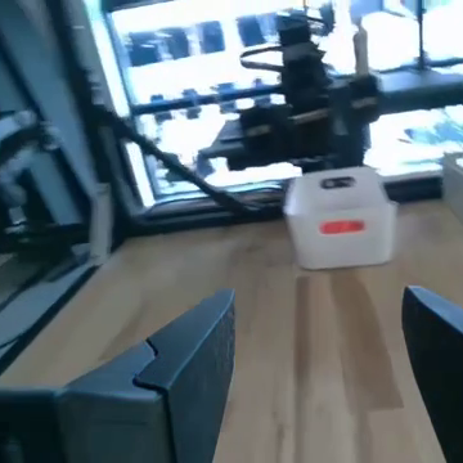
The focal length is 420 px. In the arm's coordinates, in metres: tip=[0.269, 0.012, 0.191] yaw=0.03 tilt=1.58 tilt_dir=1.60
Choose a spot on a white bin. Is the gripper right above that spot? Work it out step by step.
White bin: pixel (337, 232)
Where the gripper would land: below the picture
Offset right in the picture ~ 0.036 m
Offset up in the picture ~ 0.393 m
Picture right, in the arm's axes = (cos(yaw), sin(yaw)) = (cos(0.03), sin(0.03)) = (1.000, 0.030)
Picture up, in the arm's axes = (-sin(yaw), cos(yaw)) = (-0.030, 1.000)
Move = offset right * picture right + offset up * picture up = 0.036 * (1.000, 0.030) + 0.393 * (-0.030, 1.000) = (0.024, 0.394) m
New position = tip + move = (0.269, 0.012) + (0.024, 0.394) = (0.293, 0.406) m
Distance to move = sqrt(0.024**2 + 0.394**2) = 0.395 m
Lined up (within 0.02 m)? 0.395 >= 0.02, so no
